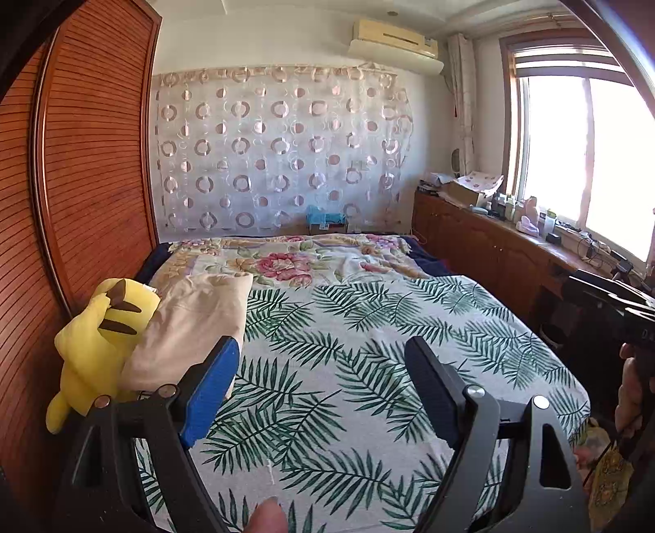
Find the depth of point x=420, y=142. In m, please. Digits only.

1.92

Tell me whether point x=217, y=244 is closer to the camera than point x=428, y=463. Answer yes or no.

No.

Is point x=355, y=425 nearer the camera than point x=491, y=233, or is it the reverse?

point x=355, y=425

Say how far point x=313, y=365 is from point x=420, y=142. In m, please. Digits only.

2.26

